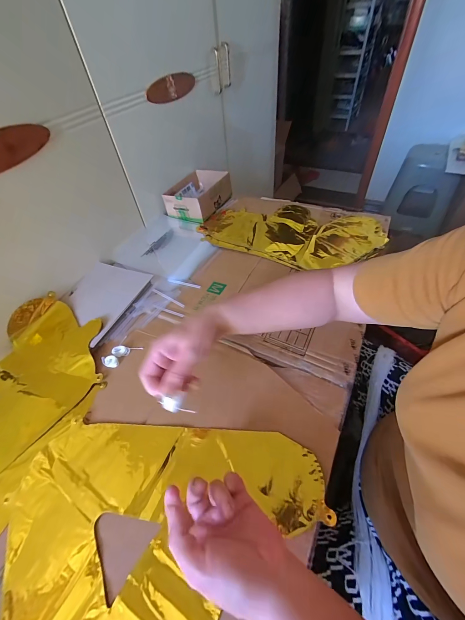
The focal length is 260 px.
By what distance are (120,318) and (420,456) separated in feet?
1.628

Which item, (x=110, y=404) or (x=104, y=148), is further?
(x=104, y=148)

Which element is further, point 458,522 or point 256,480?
point 256,480

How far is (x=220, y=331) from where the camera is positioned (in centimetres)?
34.0

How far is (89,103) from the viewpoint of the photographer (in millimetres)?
514

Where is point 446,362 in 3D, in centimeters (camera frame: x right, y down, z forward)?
(20.5, 5.0, 24.7)

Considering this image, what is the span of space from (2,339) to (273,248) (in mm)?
582

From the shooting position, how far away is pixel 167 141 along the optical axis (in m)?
1.009

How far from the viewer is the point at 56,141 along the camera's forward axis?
0.512 meters

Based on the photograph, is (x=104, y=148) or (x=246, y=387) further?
(x=104, y=148)

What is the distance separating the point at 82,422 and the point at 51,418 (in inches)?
2.31

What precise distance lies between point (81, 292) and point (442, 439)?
25.71 inches

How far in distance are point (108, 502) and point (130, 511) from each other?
30 mm

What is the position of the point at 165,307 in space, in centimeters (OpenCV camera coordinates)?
(-13.7, -0.4, 52.7)

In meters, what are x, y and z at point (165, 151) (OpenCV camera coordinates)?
(-0.276, -0.653, 1.062)

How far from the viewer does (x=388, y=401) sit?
0.566 m

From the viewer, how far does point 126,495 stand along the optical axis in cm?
32.0

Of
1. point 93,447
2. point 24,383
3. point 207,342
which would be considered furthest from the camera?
point 24,383

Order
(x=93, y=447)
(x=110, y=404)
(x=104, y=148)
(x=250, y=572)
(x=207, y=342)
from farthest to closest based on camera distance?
(x=104, y=148) > (x=110, y=404) > (x=93, y=447) > (x=207, y=342) > (x=250, y=572)

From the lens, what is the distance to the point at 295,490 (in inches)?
12.53

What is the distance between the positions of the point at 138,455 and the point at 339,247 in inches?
22.94

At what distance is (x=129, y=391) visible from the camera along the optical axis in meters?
0.416

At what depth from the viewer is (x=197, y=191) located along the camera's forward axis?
0.853 metres
